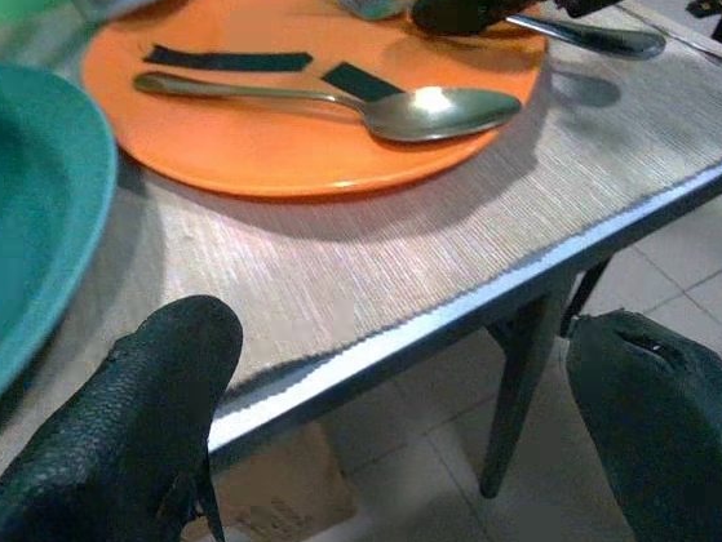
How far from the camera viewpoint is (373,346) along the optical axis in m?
0.17

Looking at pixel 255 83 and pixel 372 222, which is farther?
pixel 255 83

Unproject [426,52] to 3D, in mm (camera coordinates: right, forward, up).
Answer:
(32, 255, 105)

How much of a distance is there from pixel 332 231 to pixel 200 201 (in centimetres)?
5.9

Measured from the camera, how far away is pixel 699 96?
0.22m

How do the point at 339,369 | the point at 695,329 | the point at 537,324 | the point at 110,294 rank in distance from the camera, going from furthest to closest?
the point at 695,329 → the point at 537,324 → the point at 110,294 → the point at 339,369

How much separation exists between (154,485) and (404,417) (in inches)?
32.06

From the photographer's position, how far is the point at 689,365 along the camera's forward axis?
7.2 centimetres

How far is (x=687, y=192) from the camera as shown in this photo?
19.6cm

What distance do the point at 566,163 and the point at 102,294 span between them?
18.4 centimetres

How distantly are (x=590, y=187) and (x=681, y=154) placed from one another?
40mm

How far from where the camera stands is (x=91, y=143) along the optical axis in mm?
202

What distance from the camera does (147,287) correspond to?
192 millimetres

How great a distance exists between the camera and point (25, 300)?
0.19 m

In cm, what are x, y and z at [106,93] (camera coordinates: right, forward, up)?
(-12.2, 25.1, 8.5)

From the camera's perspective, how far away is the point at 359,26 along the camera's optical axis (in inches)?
10.92

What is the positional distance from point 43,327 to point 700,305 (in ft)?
3.30

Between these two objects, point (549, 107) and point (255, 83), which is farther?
point (255, 83)

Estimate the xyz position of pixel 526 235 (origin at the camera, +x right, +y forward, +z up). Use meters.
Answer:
(0.059, 0.188, 0.012)

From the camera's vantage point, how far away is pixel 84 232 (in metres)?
0.17

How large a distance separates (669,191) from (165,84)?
0.23 m

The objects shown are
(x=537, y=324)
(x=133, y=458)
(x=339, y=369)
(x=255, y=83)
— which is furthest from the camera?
(x=537, y=324)

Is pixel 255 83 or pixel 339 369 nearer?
pixel 339 369
